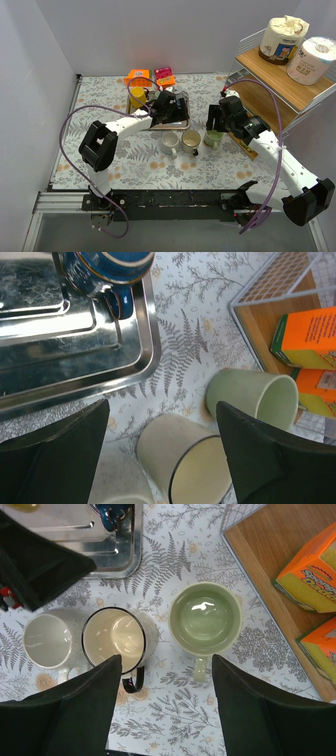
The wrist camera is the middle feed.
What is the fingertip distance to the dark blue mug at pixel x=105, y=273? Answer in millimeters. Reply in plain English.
The straight-line distance between the gripper tips and the dark blue mug at pixel x=105, y=273 is 102 mm.
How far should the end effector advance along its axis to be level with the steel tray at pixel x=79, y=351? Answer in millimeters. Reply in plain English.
Depth-wise, along the approach, the steel tray at pixel x=79, y=351 lies in front of the fingers by 71 mm.
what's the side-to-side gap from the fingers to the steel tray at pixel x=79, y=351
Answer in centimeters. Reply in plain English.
The arm's lateral step to align the jaws with the steel tray at pixel x=79, y=351 is 8.4 cm left.
